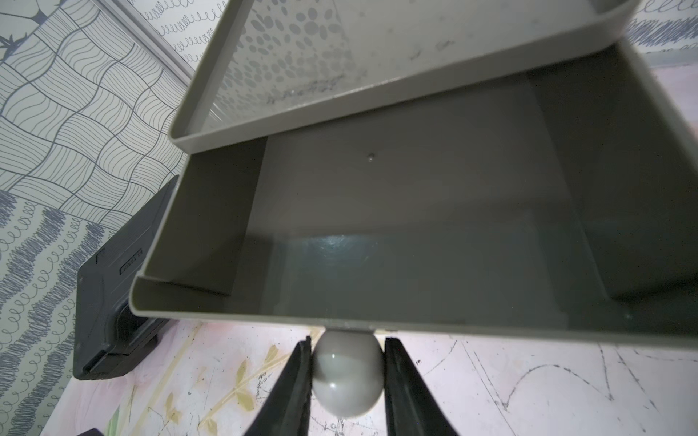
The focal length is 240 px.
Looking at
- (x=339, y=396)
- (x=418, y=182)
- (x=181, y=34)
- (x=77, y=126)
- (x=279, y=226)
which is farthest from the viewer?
(x=181, y=34)

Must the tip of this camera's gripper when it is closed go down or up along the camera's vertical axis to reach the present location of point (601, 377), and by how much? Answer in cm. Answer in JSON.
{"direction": "down", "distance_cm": 6.8}

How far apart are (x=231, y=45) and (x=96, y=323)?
0.39 metres

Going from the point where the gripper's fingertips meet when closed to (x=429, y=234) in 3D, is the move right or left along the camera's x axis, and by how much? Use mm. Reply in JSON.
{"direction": "right", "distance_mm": 42}

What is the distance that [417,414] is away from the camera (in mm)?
61

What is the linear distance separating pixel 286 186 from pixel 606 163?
6.23 inches

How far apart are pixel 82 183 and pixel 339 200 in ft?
1.74

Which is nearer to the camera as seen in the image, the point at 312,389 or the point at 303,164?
the point at 312,389

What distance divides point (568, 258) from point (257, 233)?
0.547 ft

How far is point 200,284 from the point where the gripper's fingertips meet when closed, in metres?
0.10

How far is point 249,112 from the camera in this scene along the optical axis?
128 mm

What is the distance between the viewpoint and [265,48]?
0.502 ft

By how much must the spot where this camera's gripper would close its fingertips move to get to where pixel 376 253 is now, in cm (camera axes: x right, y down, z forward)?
(1.6, -3.0, 3.7)

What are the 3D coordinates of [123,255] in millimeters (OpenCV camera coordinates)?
(-338, 61, 371)

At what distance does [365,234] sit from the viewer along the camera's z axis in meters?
0.14

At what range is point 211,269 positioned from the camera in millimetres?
145

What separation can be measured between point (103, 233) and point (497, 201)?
626 millimetres

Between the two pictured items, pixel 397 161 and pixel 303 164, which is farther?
pixel 303 164

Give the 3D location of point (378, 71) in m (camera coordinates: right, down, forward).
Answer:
(0.014, -0.056, 0.104)

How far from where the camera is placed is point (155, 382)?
336 millimetres

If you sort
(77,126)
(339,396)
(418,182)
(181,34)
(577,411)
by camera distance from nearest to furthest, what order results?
(339,396), (418,182), (577,411), (77,126), (181,34)

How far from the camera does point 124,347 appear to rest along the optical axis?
32.2 cm

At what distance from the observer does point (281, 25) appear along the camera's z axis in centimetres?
15.9

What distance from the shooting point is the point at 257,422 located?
0.199 feet

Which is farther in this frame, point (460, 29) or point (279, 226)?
point (279, 226)

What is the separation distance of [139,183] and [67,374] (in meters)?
0.34

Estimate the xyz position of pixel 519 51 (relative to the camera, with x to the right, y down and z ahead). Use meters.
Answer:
(0.055, -0.047, 0.077)
